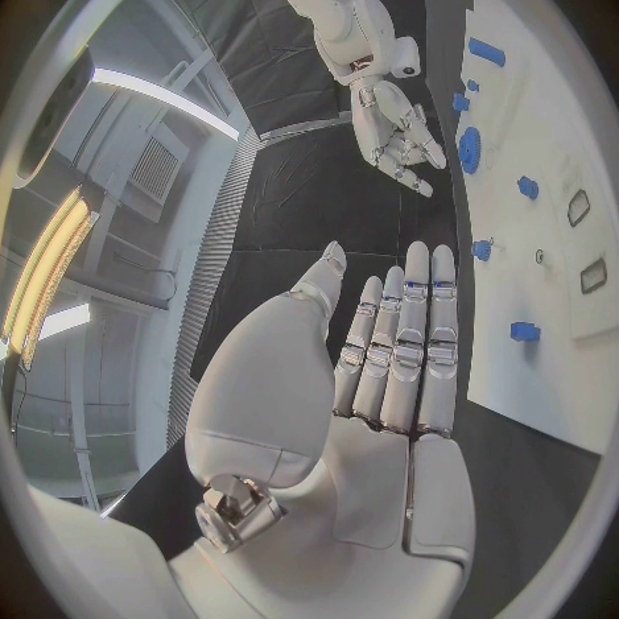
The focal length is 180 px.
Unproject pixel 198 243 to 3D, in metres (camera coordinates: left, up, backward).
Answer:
(0.898, 0.427, -1.274)

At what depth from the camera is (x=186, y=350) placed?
1.149 metres

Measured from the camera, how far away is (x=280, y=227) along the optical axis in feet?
2.831

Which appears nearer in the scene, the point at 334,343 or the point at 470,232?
the point at 470,232

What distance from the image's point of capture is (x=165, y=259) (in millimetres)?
1352

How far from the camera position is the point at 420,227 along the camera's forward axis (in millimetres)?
568

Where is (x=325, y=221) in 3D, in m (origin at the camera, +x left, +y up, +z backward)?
(-0.067, 0.308, -0.749)

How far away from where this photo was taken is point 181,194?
1351mm

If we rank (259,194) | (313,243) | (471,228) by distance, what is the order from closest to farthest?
(471,228) → (313,243) → (259,194)

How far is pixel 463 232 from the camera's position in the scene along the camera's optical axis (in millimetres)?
206

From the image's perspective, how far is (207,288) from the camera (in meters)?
1.108

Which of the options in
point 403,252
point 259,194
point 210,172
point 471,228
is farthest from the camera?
point 210,172

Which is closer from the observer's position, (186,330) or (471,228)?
(471,228)

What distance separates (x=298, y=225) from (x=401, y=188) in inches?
18.60

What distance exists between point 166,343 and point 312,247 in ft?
4.734

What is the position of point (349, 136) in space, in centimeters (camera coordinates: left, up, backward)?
(-19.7, 71.3, -75.5)

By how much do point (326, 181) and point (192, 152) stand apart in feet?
5.386

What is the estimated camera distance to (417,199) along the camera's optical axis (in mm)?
579

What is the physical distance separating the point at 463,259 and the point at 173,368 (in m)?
1.754

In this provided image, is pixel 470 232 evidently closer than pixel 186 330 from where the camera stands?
Yes

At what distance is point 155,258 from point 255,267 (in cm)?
134.3

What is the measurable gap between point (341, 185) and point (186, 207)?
142.2cm

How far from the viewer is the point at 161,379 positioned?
1289mm
